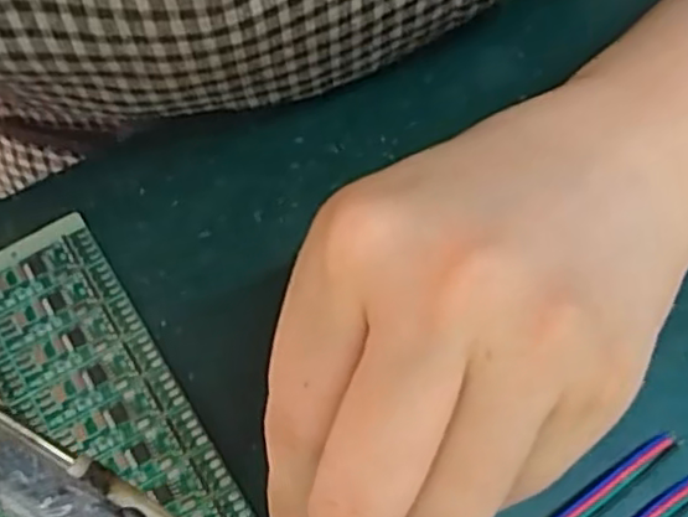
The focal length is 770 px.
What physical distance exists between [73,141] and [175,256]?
0.10 metres

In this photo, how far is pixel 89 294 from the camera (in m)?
0.21

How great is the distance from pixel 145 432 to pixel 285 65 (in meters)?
0.10

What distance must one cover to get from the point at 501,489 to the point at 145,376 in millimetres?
102

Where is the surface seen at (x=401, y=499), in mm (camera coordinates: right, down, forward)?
(10, 42, 128)

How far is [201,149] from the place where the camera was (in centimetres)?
22.8

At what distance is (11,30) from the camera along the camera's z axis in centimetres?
18.1

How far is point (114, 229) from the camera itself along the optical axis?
0.22 meters

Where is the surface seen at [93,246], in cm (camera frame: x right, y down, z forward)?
(-6.7, -0.2, 21.4)

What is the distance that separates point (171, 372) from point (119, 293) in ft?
0.09

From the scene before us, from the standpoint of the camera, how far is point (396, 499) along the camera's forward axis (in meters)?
0.13

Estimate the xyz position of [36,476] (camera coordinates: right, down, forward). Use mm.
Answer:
(-56, 40, 138)

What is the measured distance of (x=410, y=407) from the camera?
0.415 ft

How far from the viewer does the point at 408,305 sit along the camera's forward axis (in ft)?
0.42

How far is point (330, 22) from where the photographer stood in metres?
0.19

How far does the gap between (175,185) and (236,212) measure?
0.77 inches

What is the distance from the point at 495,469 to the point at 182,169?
0.13 m

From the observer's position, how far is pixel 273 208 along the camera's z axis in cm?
21.6
